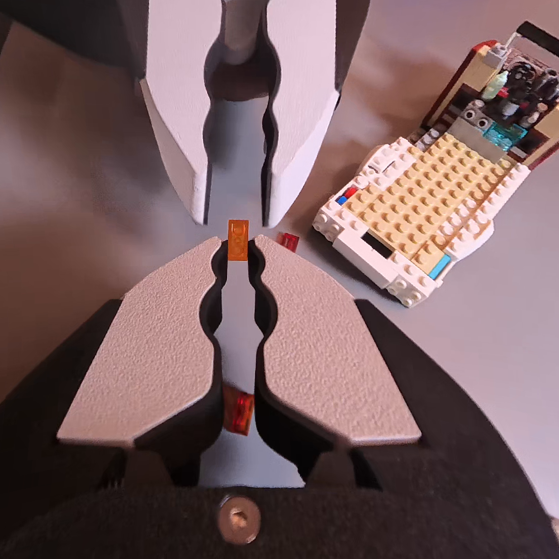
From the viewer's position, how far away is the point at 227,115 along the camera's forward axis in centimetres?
22.2

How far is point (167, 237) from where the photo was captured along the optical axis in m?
0.182

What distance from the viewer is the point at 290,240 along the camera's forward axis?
19.3cm

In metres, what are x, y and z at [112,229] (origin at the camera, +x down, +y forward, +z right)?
(-0.027, 0.178, -0.087)

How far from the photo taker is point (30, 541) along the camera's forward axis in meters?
0.045

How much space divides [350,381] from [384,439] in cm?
1.3

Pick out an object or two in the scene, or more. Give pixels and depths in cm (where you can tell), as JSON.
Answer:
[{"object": "small translucent orange two-stud plate", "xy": [237, 239], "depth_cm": 13.9}, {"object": "small translucent red plate", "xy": [288, 240]}]

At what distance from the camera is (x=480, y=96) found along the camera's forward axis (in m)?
0.206

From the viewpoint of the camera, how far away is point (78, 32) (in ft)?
0.693

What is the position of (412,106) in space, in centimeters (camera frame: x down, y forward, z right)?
(-11.8, 25.3, 8.7)

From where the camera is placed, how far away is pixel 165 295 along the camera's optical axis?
94 mm

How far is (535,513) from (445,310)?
144mm

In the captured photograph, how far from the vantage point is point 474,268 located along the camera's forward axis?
210 millimetres

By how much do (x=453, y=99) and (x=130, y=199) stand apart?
0.189 meters
